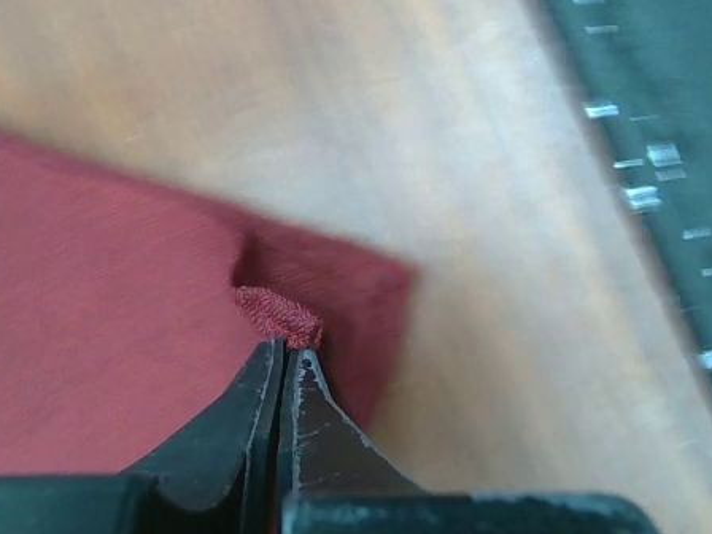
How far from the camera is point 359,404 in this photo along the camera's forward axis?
16.5cm

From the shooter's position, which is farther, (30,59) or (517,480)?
(30,59)

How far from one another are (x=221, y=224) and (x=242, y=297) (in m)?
0.021

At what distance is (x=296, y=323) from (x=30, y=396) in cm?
8.9

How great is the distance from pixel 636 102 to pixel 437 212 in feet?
0.177

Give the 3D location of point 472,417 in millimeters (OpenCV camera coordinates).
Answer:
(30, 39, 162)

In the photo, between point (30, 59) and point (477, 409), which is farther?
point (30, 59)

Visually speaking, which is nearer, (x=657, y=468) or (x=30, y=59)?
(x=657, y=468)

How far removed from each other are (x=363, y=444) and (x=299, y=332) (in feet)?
0.243

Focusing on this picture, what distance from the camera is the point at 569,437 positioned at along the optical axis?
0.157 metres

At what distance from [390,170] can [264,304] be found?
1.92 inches

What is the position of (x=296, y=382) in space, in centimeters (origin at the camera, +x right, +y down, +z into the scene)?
(-1.2, 2.2, 11.9)

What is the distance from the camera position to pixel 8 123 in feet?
0.609

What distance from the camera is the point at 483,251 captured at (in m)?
0.160

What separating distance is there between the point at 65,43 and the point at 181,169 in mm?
55

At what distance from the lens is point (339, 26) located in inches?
6.54

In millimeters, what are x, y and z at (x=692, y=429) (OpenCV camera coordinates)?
(80, 39, 152)

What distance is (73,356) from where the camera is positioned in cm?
18.0

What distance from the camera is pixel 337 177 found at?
0.167m

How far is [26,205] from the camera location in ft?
0.596

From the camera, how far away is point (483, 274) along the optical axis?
0.161 meters
